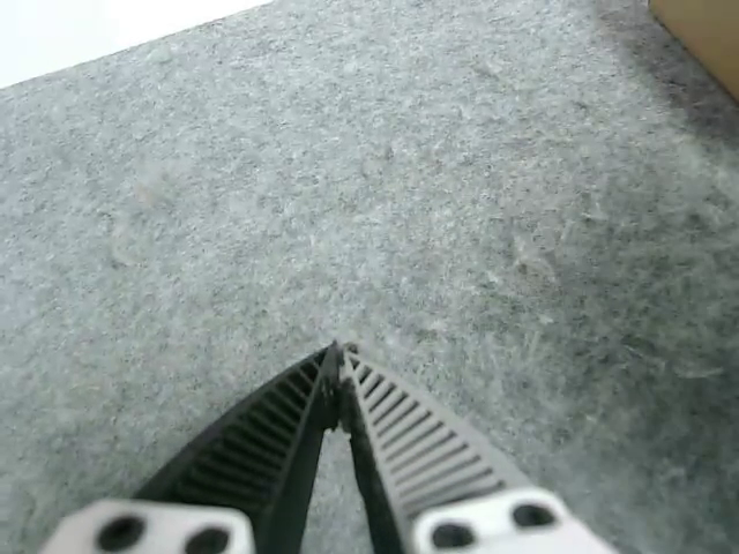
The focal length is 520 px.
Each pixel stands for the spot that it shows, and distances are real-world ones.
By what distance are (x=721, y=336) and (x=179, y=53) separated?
363 mm

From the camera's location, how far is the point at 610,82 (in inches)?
10.34

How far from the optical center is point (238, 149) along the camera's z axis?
0.958 feet

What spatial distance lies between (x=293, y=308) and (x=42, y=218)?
17.3 cm

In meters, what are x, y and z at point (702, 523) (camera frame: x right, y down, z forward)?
(0.095, 0.071, 0.148)

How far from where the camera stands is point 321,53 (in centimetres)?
33.3

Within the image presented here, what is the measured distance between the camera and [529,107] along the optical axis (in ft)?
0.86

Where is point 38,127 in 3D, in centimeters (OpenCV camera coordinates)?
(-22.2, -10.0, 35.0)

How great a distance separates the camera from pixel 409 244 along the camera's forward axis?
0.23 metres

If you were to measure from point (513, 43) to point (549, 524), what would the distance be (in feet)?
0.94

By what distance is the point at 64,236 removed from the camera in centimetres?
27.9

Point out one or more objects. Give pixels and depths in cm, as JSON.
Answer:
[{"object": "box", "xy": [704, 42], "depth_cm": 24.9}]

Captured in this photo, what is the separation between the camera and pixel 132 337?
0.752 ft

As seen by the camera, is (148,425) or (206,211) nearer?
(148,425)

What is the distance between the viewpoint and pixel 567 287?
19.9cm

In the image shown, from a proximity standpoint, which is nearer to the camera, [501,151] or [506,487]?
[506,487]

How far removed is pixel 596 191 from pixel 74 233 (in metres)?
0.26

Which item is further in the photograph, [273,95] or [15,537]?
[273,95]
